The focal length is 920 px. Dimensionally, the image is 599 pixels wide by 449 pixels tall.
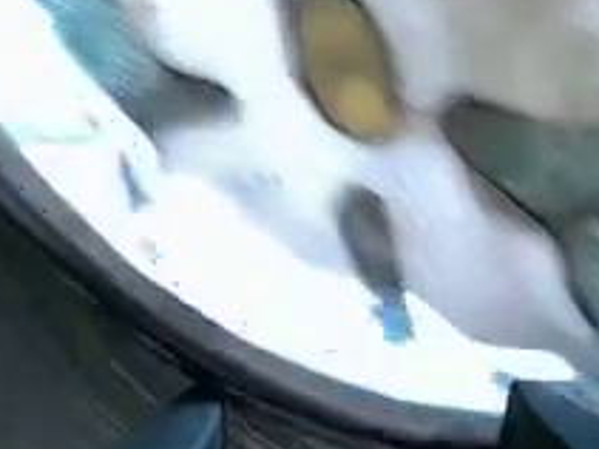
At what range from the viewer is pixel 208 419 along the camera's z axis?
0.09 metres

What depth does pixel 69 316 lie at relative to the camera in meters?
0.12

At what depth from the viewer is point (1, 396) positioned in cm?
12.0

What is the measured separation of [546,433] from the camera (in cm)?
9.1

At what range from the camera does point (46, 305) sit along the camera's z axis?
12.3cm
